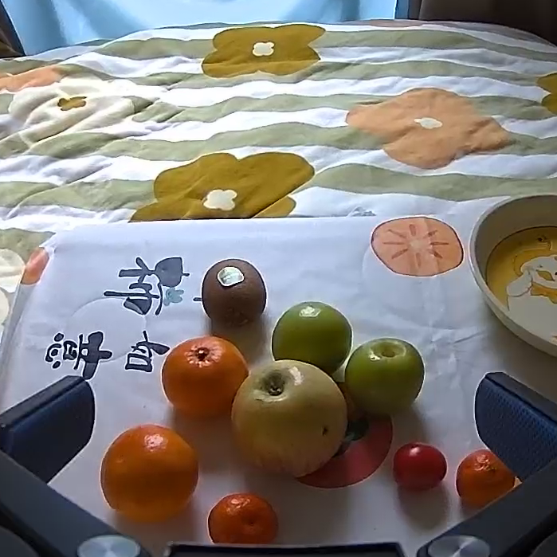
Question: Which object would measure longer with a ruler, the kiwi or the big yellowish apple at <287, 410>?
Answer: the big yellowish apple

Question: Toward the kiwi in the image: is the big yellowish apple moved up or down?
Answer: up

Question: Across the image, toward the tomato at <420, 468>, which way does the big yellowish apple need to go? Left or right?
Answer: right

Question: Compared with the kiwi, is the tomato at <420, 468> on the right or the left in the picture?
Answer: right

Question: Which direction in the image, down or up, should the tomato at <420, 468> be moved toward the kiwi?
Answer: up

